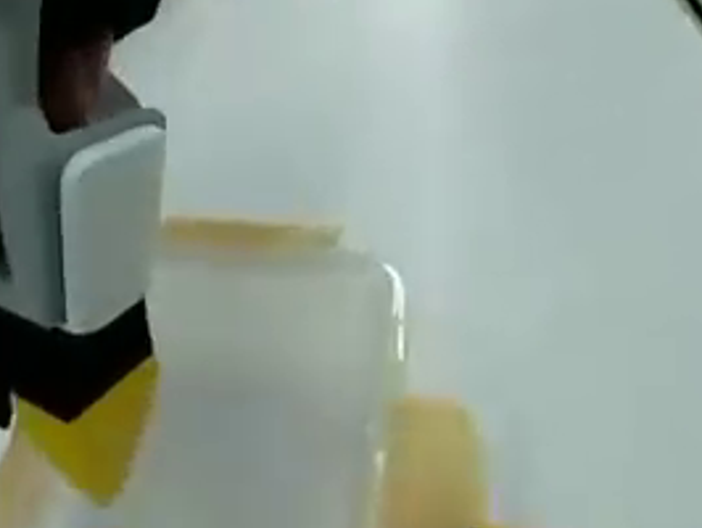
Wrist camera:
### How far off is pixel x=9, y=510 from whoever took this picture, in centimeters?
Depth: 19.3 cm.

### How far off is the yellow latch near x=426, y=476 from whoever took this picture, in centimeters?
Depth: 19.9 cm.

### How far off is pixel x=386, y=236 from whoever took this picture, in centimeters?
Depth: 27.1 cm.

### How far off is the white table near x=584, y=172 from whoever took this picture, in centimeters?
Depth: 28.9 cm.

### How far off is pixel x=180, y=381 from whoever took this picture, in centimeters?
Depth: 23.0 cm.

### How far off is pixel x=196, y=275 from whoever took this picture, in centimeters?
Depth: 26.5 cm.

